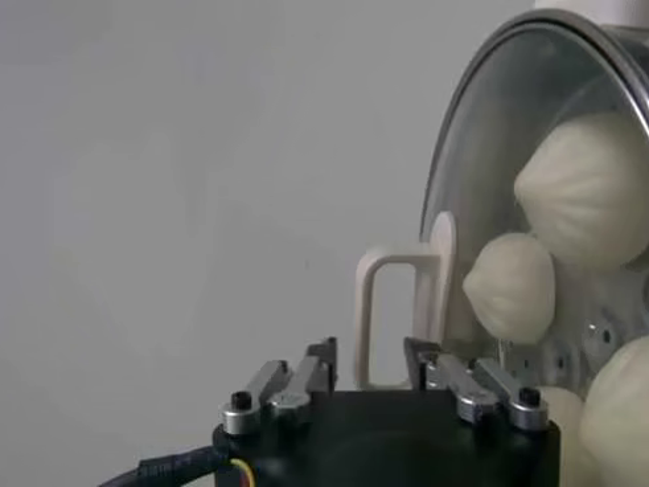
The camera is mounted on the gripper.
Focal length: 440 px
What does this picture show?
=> It shows a robot gripper near a white handle, beside a clear-covered container holding pale bun-shaped items.
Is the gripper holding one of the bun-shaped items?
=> No, it isn't.
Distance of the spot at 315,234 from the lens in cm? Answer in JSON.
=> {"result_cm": 56.2}
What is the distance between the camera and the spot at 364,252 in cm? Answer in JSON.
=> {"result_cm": 56.7}
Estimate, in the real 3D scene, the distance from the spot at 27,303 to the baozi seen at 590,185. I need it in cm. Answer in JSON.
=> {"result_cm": 65.7}
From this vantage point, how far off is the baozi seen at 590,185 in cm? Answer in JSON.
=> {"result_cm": 19.3}
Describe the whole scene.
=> A black gripper with metal linkages reaches up from the bottom edge, with a cable running off to the left. On the right, several pale, pleated bun-shaped items sit on a surface with holes, next to a clear cover with a metal rim. A white looped handle stands near the gripper's jaws, and a plain grey surface fills the rest of the view.
